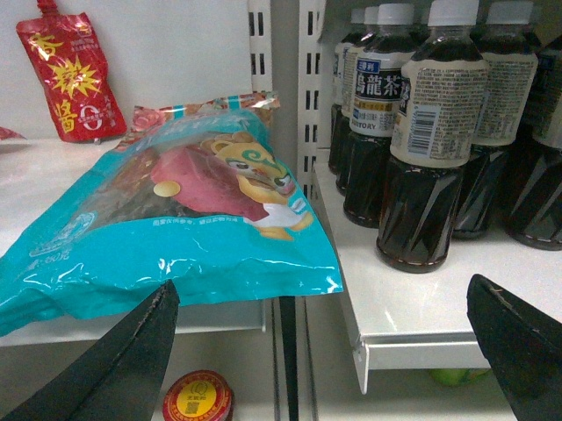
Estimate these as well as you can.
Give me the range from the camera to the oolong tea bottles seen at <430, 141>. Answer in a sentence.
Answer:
The distance between the lens and the oolong tea bottles seen at <430, 141> is 0.258 metres.
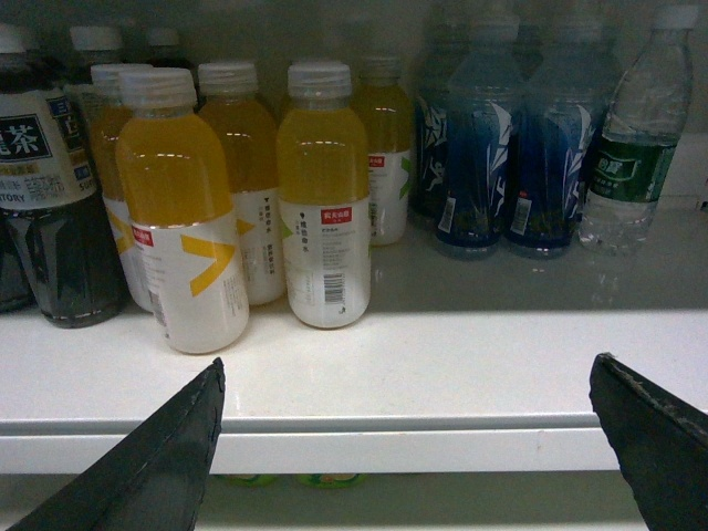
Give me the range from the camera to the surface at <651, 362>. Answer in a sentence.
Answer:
The distance between the lens and the surface at <651, 362> is 0.319 metres.
